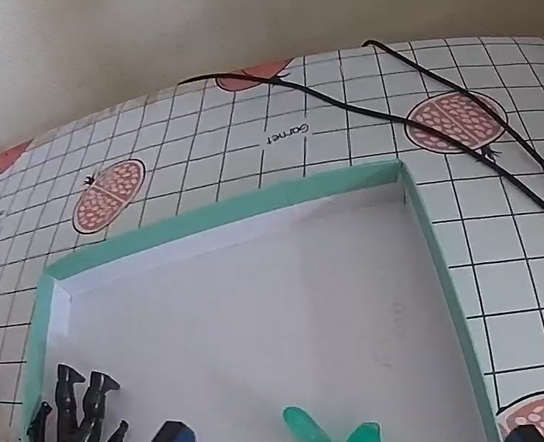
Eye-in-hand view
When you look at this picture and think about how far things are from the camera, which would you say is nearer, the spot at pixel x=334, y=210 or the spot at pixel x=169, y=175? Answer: spot at pixel x=334, y=210
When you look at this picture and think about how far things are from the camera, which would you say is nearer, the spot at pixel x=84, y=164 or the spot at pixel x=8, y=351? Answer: spot at pixel x=8, y=351
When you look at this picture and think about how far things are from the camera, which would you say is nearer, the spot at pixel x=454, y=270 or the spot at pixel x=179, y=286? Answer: spot at pixel x=454, y=270
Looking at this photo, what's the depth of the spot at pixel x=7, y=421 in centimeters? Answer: 24.6
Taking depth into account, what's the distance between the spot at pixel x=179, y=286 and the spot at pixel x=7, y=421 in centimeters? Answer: 15.6
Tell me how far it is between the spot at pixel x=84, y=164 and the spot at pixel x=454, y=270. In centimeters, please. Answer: 31.8
